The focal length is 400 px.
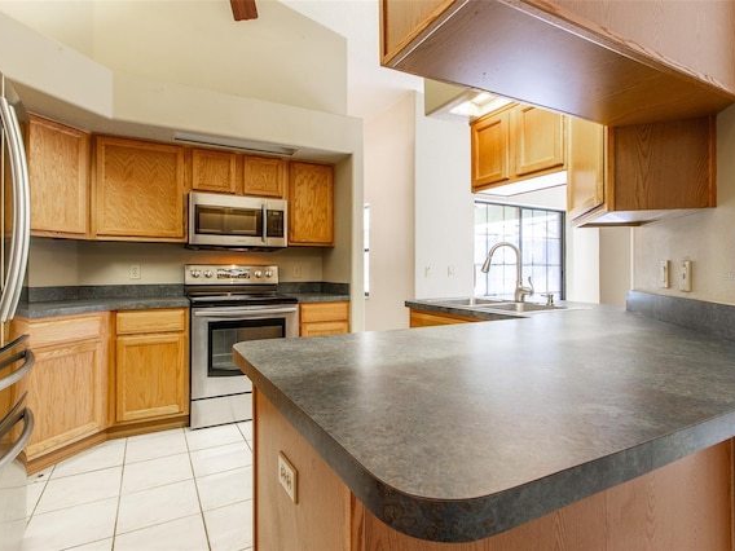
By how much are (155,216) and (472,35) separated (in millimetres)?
2814

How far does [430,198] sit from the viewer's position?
4.61m

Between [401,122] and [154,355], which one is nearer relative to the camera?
[154,355]

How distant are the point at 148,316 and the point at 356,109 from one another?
3735mm

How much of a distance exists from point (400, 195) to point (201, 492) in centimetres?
368

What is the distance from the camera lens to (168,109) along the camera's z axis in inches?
107

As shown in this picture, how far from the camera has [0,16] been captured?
1.95m

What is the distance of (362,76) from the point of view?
430cm

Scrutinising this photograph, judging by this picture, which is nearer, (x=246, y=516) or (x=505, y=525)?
(x=505, y=525)

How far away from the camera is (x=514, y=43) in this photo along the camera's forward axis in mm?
861

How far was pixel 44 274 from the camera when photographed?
2.69 m

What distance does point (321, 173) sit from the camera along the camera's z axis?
3671 millimetres

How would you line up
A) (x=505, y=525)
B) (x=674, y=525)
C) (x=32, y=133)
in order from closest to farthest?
(x=505, y=525) < (x=674, y=525) < (x=32, y=133)

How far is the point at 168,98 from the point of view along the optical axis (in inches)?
107

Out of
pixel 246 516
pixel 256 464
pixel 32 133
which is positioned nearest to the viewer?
pixel 256 464

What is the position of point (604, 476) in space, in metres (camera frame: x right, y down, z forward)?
(0.27, 0.23, 0.47)

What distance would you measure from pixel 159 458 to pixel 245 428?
2.00 ft

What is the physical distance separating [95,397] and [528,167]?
3.05 meters

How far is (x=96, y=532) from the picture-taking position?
167 centimetres

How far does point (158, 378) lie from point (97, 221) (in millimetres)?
1184

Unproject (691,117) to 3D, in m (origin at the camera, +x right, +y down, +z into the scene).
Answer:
(1.01, -0.50, 1.28)

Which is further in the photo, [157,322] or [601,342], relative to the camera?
[157,322]

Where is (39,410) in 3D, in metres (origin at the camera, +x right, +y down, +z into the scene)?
(-1.83, 0.75, 2.16)
